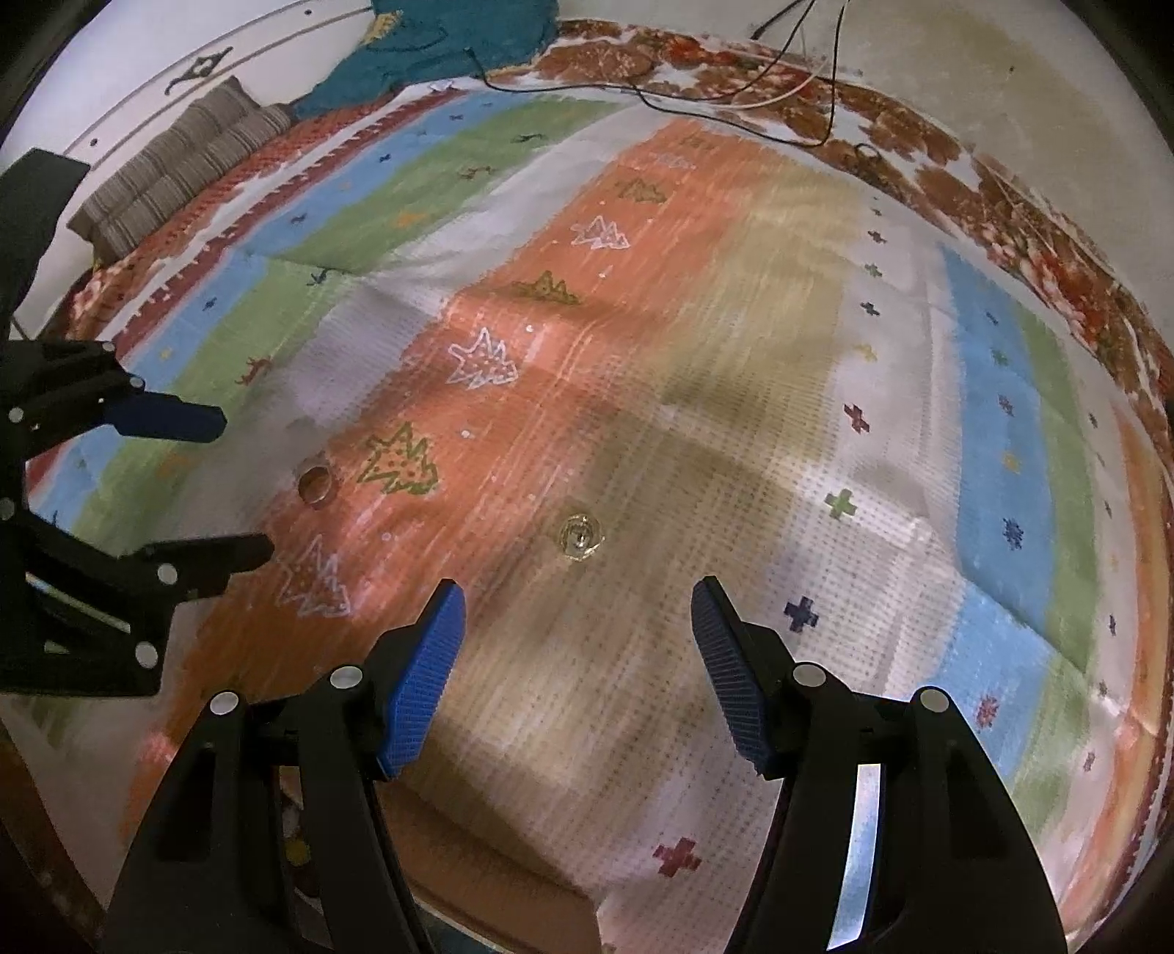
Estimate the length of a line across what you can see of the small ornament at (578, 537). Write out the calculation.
Real size: about 2.0 cm
Edges: (563, 553), (596, 520)
Size in pixels = sqrt((596 - 563)^2 + (553 - 520)^2) = 47 px
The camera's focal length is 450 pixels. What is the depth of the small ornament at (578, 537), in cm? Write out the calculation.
Depth = focal length * real size / size in pixels = 450 * 2.0 / 47 = 19.1 cm
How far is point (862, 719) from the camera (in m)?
0.065
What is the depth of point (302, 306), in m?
0.238
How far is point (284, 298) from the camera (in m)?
0.244
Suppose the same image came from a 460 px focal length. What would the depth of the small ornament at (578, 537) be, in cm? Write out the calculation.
Depth = focal length * real size / size in pixels = 460 * 2.0 / 47 = 19.6 cm
